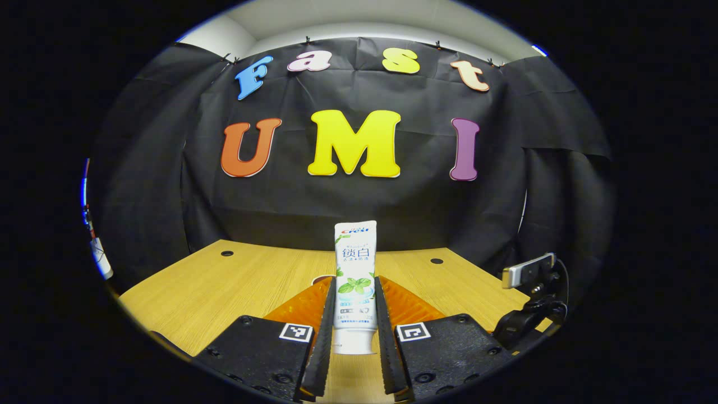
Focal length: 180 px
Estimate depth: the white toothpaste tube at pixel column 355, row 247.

13.6 centimeters

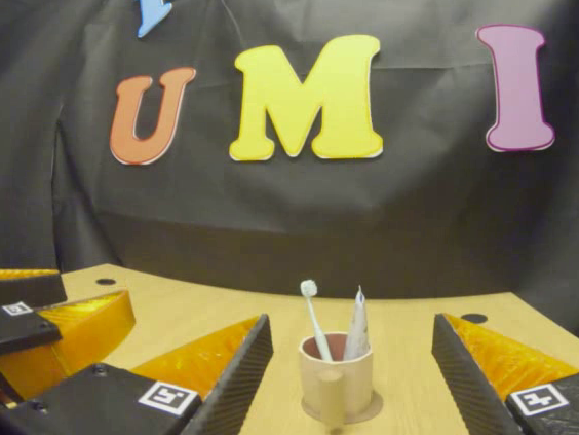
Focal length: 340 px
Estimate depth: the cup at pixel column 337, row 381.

25.9 centimeters

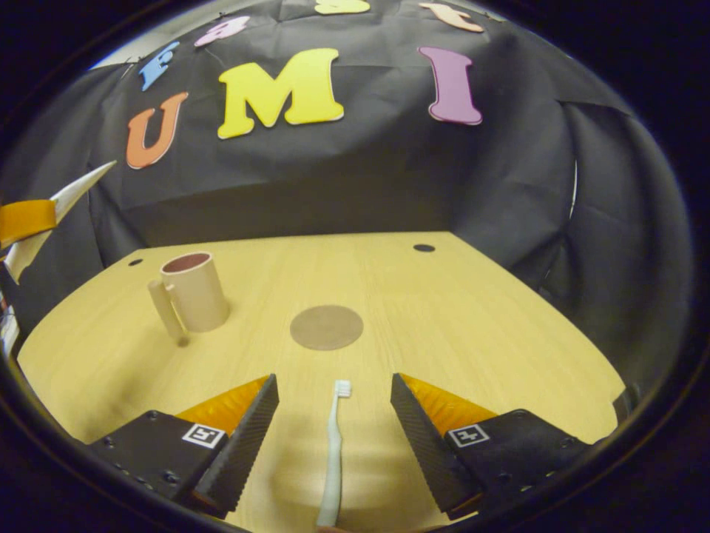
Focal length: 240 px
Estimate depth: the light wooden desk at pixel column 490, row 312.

30.8 centimeters

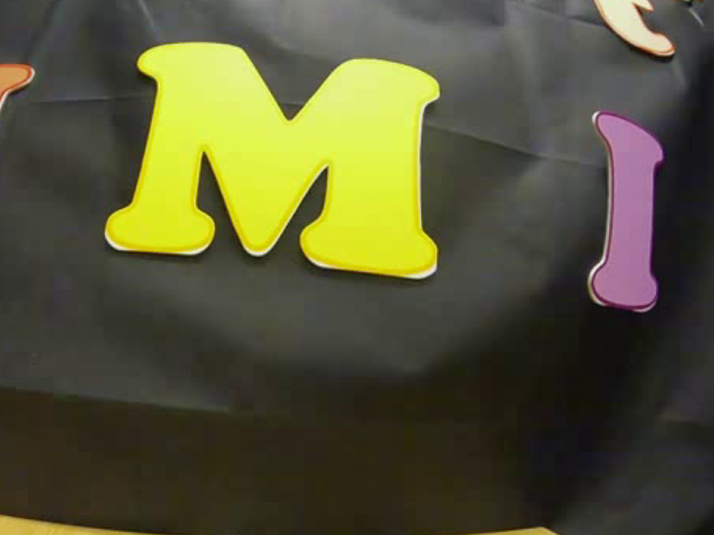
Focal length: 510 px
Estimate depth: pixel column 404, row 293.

53.5 centimeters

